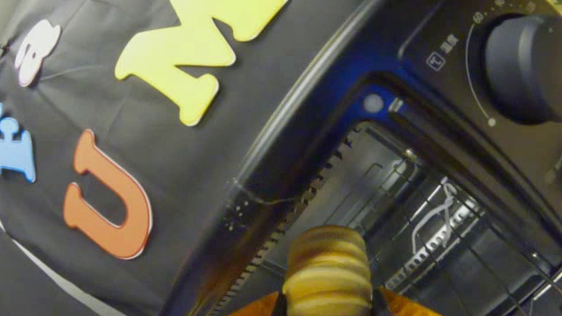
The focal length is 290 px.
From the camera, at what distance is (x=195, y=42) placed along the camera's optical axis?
53.3 cm

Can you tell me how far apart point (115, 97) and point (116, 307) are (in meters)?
0.707

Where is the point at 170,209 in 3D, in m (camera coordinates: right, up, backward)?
(-0.238, -0.117, -0.580)

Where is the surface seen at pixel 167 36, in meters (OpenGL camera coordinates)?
(-0.257, 0.306, -0.553)

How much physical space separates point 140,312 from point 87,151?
1.770ft

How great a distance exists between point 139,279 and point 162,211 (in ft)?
0.866

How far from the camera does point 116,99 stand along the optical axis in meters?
0.595

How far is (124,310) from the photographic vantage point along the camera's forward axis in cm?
69.2

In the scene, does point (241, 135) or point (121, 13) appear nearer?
point (241, 135)

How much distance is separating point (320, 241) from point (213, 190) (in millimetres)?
419

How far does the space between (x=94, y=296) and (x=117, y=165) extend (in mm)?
552

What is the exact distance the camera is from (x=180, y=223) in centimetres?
58.0

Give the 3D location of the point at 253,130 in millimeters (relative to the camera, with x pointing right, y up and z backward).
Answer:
(-49, 57, -516)

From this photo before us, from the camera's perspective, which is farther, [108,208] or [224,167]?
[108,208]

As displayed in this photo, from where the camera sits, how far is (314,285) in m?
0.130

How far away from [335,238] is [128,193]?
0.589 metres

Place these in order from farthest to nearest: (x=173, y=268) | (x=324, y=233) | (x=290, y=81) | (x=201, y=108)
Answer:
(x=173, y=268) > (x=201, y=108) > (x=290, y=81) > (x=324, y=233)

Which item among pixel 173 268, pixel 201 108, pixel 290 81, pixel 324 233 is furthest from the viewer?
pixel 173 268

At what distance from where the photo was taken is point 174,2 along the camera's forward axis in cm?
54.7

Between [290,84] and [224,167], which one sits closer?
[290,84]

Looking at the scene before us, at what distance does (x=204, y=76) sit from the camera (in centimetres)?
53.0

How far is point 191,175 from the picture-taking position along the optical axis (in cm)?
55.7

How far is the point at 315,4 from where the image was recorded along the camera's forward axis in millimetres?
457
